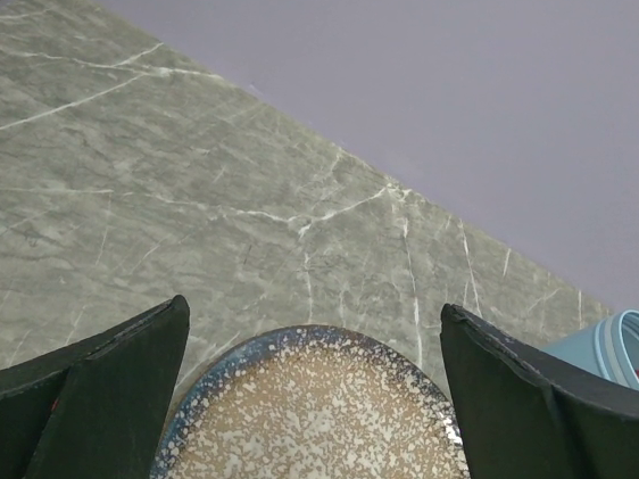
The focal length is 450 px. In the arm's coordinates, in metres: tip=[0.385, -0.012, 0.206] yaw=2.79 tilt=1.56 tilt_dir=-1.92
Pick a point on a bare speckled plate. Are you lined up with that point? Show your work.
Bare speckled plate: pixel (309, 438)
Going straight down, the gripper lands at: (172, 443)
Error right in the picture ≈ 0.096 m
Error up in the picture ≈ 0.022 m
Picture right, in the arm's axes = (cos(yaw), sin(yaw)) = (cos(2.79), sin(2.79)) = (-0.939, 0.344)
Picture up, in the arm's axes = (-sin(yaw), cos(yaw)) = (-0.344, -0.939)
Move = error right × picture right + error up × picture up = 0.096 × (-0.939, 0.344) + 0.022 × (-0.344, -0.939) = (-0.098, 0.012) m
Target = tip + move = (0.385, -0.012) + (-0.098, 0.012) = (0.287, 0.000) m
Length of the move = √((-0.098)² + 0.012²) = 0.099 m
Lined up (within 0.02 m)? 0.099 ≥ 0.02, so no
